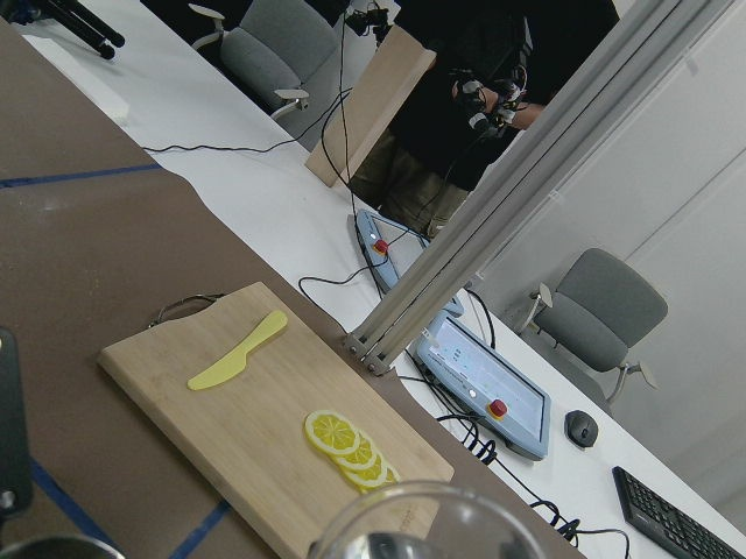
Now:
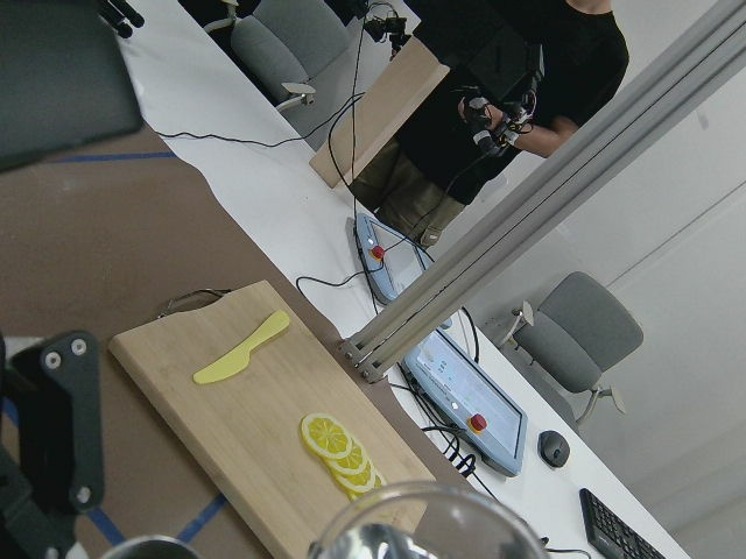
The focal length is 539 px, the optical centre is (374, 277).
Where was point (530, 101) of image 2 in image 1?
[521, 77]
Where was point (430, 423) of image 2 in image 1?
[447, 412]
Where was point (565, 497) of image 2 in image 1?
[597, 477]
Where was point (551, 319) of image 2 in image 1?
[571, 299]
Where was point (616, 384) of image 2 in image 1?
[644, 359]
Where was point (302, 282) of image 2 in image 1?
[305, 283]
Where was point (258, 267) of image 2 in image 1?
[252, 269]
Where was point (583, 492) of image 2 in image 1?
[616, 470]
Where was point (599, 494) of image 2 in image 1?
[634, 471]
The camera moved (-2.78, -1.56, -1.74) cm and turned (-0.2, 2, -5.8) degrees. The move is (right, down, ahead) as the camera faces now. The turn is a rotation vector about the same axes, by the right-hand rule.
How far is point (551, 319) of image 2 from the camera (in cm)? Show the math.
In image 1: (571, 299)
Lens distortion: small
Corrected for the turn = (571, 299) rotated by (0.2, -2, 5.8) degrees = (547, 315)
Disparity in x = 547 - 551 = -4 px, too small to triangulate
Depth by eye ≈ 236.0 cm
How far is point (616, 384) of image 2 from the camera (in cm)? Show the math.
In image 1: (644, 359)
Lens distortion: small
Corrected for the turn = (644, 359) rotated by (0.2, -2, 5.8) degrees = (611, 381)
Disparity in x = 611 - 616 = -5 px, too small to triangulate
Depth by eye ≈ 252.5 cm
